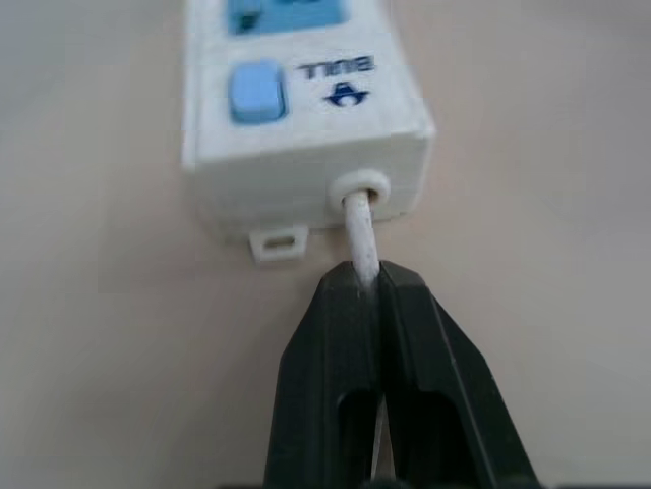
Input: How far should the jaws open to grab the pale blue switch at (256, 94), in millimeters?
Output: 13 millimeters
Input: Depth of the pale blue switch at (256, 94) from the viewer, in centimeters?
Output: 9.3 centimeters
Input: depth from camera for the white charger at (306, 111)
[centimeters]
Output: 9.3 centimeters
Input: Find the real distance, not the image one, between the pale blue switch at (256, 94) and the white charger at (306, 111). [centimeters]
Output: 1.2 centimeters
